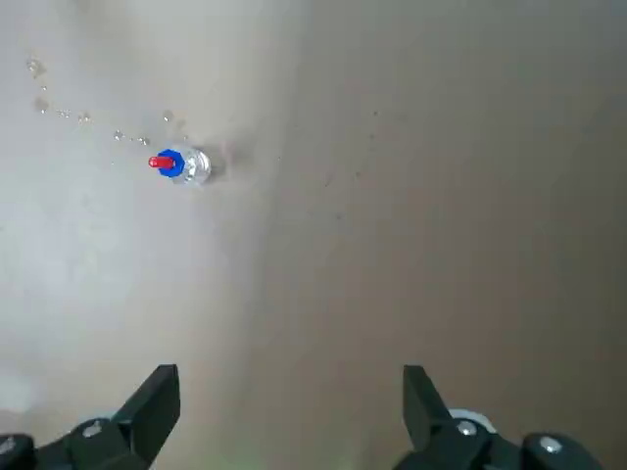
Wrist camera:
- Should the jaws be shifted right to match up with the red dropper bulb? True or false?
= False
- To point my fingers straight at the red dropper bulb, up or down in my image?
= up
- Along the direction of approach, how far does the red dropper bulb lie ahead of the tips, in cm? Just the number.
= 33.5
